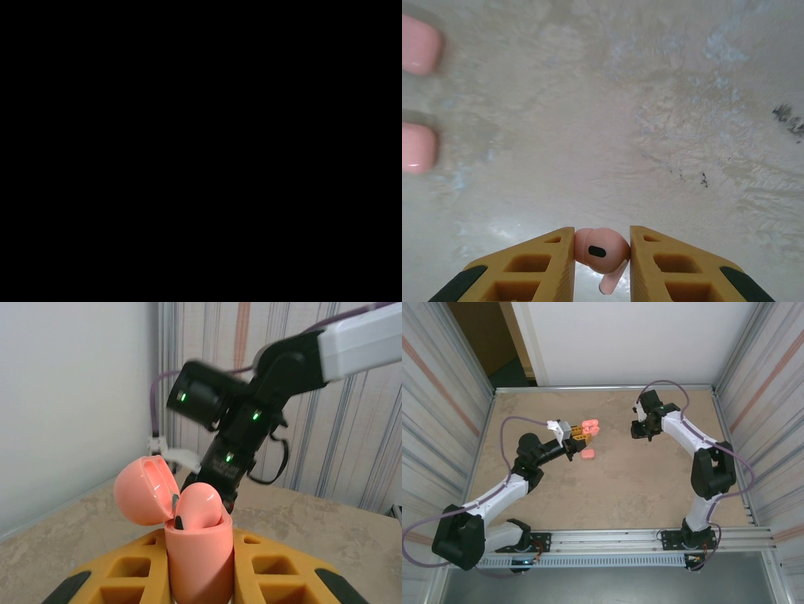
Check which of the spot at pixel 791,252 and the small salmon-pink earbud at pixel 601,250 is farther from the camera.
The spot at pixel 791,252.

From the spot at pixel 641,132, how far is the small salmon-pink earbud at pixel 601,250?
Somewhere around 125 millimetres.

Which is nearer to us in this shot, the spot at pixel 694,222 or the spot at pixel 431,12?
The spot at pixel 694,222 is nearer the lens.

